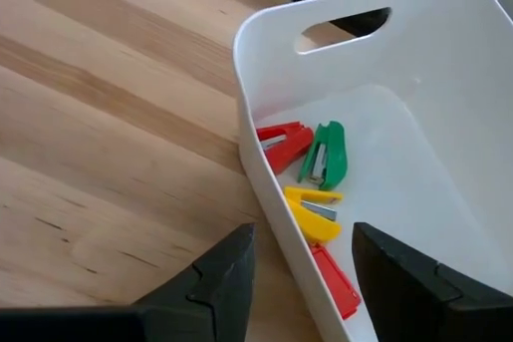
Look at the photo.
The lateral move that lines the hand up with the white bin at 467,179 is 11 cm to the right.
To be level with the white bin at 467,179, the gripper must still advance 10 cm.
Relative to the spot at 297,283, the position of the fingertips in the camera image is higher.
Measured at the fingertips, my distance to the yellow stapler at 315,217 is 6 cm.
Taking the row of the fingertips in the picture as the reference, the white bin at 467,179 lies above it.
